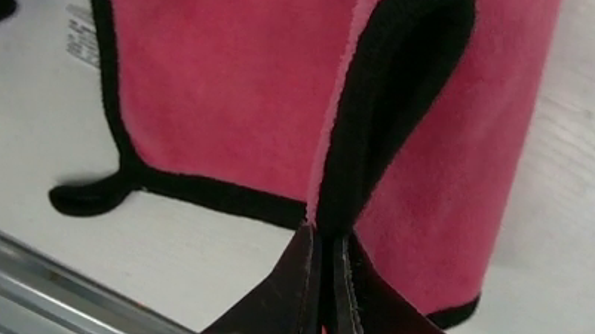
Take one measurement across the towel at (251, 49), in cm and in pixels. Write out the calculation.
Physical size ~ 17.9 cm
Edge pixels: (93, 8), (529, 122)
Apparent size = sqrt((529 - 93)**2 + (122 - 8)**2) = 451 px
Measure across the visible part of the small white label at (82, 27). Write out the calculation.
Physical size ~ 2.3 cm
Edge pixels: (82, 8), (82, 61)
Apparent size = 61 - 8 = 53 px
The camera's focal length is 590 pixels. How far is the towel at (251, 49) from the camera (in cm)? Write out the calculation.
Distance = focal length * physical size / apparent size = 590 * 17.9 / 451 = 23.4 cm
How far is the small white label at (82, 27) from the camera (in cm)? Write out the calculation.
Distance = focal length * physical size / apparent size = 590 * 2.3 / 53 = 25.6 cm
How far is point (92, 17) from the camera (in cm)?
24.3
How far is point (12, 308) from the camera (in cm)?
33.6
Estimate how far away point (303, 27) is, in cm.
22.2
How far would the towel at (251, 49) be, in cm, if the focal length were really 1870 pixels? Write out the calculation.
Distance = focal length * physical size / apparent size = 1870 * 17.9 / 451 = 74.2 cm
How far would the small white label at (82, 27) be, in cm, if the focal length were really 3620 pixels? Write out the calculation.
Distance = focal length * physical size / apparent size = 3620 * 2.3 / 53 = 157.1 cm
